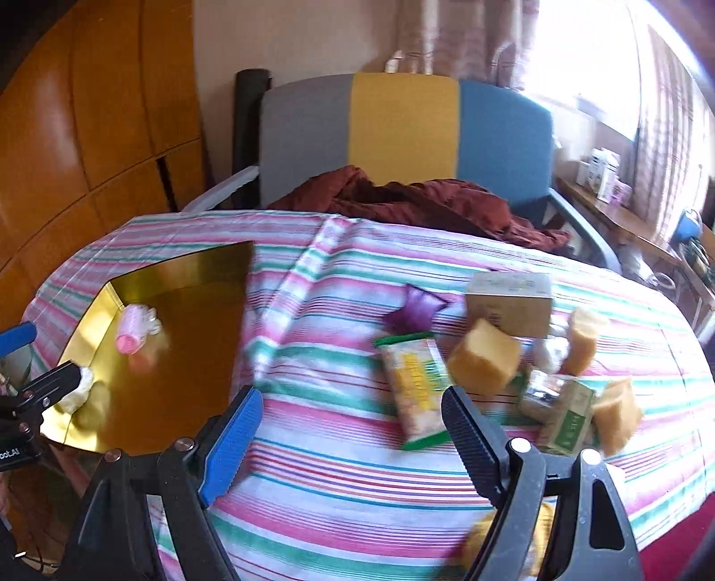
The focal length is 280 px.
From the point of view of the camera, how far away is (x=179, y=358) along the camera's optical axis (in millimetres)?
262

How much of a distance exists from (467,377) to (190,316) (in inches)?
12.78

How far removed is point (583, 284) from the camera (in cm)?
34.6

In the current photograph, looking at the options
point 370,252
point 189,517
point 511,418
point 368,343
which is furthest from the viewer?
point 370,252

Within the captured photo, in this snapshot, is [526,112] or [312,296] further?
[526,112]

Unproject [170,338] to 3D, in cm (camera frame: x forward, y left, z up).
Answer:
(28.4, 22.1, -3.1)

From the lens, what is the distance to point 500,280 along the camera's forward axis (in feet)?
0.84

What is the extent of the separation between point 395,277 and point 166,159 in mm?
1255

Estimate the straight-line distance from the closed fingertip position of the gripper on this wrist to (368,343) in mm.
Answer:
146

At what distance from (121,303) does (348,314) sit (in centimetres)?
37.8

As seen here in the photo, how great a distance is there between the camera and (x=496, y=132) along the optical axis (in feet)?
2.25

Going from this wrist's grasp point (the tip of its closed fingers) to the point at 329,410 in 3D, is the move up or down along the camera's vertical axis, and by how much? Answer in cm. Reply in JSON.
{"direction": "down", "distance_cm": 4.5}

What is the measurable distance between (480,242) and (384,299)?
0.778 feet

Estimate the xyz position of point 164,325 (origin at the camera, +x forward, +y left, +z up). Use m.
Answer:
(0.300, 0.245, -0.016)

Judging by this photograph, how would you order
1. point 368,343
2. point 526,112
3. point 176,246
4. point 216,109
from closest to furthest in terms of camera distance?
point 368,343
point 176,246
point 526,112
point 216,109

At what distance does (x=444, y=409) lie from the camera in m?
0.11

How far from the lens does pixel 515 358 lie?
0.22 m

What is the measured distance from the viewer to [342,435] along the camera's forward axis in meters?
0.20

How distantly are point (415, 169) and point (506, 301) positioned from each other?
0.77m

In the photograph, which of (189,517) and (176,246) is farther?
(176,246)

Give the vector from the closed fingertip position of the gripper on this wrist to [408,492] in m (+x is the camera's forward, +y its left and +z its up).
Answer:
(0.038, -0.041, -0.094)

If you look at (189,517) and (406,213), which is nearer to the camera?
(189,517)

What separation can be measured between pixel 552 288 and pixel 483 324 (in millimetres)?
81

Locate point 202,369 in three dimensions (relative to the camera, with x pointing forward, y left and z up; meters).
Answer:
(0.252, 0.154, -0.059)

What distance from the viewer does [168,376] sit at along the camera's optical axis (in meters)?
0.24

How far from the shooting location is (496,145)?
709mm

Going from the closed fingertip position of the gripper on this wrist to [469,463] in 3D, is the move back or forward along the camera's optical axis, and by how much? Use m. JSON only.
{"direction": "back", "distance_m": 0.051}
